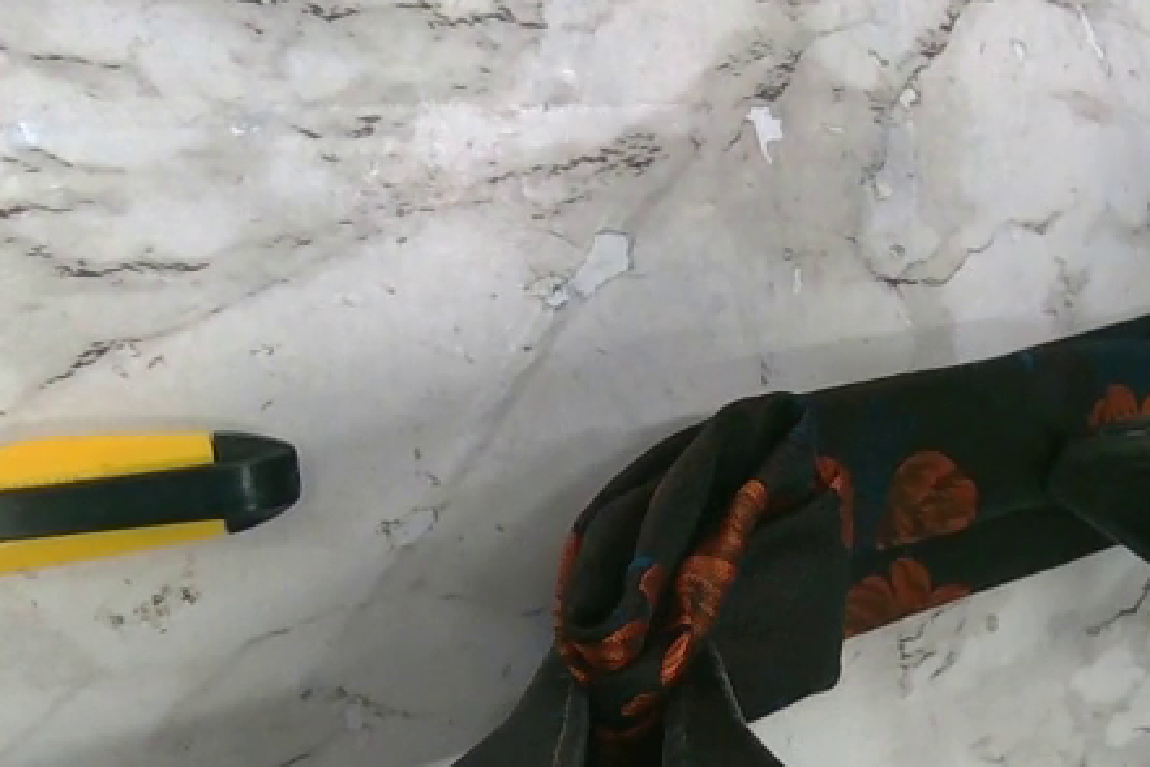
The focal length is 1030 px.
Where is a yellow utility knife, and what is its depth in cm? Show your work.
Pixel: (61, 499)
Opposite edges: (55, 439), (76, 560)
Apparent size = sqrt((76 - 55)**2 + (560 - 439)**2) = 123 px
Physical size ~ 1.5 cm
Distance from the camera = focal length * physical size / apparent size = 1030 * 1.5 / 123 = 12.6 cm
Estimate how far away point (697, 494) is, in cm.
13.4
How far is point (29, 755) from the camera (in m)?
0.138
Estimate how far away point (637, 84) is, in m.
0.170
